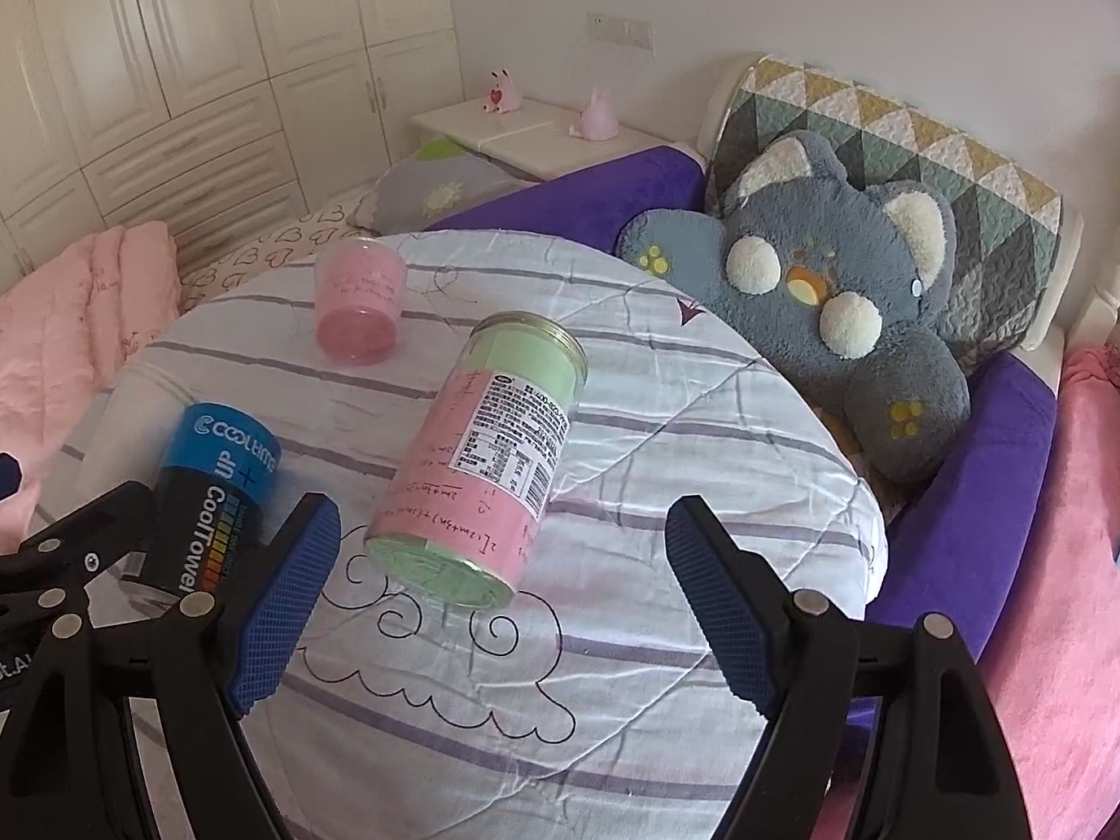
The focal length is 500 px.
### What is the maximum extent of the translucent pink plastic cup at (357, 274) (inches)? Just the number.
3.4

### Which is closest to the camera between the translucent pink plastic cup at (357, 274) and the pink blanket at (95, 322)?
translucent pink plastic cup

### How far apart are the pink blanket at (95, 322) and the translucent pink plastic cup at (357, 274) in real space, point to point (inches)? Just the number.
35.5

